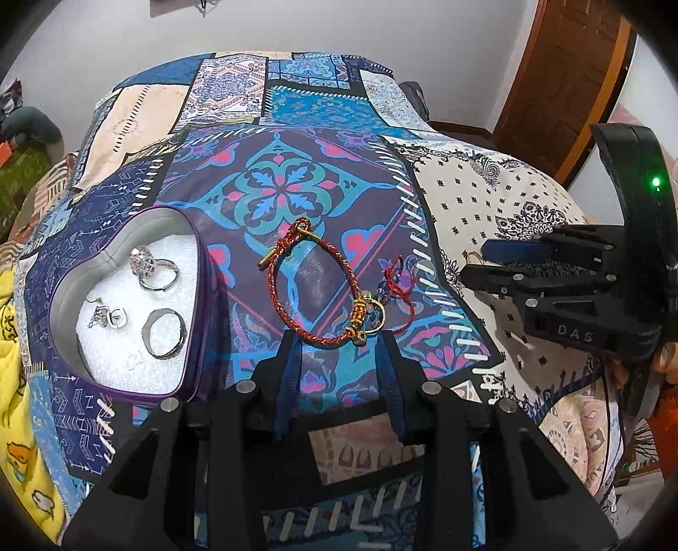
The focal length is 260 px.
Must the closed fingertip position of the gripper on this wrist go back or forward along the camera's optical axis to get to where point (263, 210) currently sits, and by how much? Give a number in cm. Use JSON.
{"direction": "forward", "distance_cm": 2.6}

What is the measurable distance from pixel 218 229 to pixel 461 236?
176 mm

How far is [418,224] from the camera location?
0.584ft

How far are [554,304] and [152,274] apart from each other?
19.5cm

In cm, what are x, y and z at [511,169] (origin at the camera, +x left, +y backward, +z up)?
(-19.9, -23.8, 12.0)

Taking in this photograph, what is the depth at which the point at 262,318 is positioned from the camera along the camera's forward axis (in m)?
0.124

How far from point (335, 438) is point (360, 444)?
11 millimetres

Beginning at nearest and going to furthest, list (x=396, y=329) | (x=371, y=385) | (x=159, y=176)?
(x=371, y=385)
(x=396, y=329)
(x=159, y=176)

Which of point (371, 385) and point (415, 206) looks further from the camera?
point (415, 206)

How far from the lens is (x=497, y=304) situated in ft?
0.525

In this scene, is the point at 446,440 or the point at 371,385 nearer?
the point at 446,440

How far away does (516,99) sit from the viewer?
1248mm

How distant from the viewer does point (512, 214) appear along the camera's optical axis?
8.18 inches

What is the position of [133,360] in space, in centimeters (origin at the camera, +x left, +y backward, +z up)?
(8.5, -7.7, -3.6)

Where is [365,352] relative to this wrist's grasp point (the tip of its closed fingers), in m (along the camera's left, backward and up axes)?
(-0.013, 0.003, -0.005)

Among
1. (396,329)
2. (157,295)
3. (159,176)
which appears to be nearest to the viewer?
(157,295)

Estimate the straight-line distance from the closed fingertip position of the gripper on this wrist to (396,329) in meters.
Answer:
0.032

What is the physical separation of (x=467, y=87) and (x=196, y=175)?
1.968m

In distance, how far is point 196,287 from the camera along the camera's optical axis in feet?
0.305

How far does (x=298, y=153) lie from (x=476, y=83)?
6.416 feet

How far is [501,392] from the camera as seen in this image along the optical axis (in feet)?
0.370

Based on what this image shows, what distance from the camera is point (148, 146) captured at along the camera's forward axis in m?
0.302

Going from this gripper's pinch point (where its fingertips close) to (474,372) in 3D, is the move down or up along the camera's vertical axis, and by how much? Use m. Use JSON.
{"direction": "down", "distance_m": 0.020}

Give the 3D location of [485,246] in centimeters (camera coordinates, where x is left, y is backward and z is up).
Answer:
(-11.5, -18.3, 2.2)

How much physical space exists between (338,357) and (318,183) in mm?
113

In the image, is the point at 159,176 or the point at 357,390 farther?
the point at 159,176

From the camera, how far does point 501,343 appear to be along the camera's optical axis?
135mm
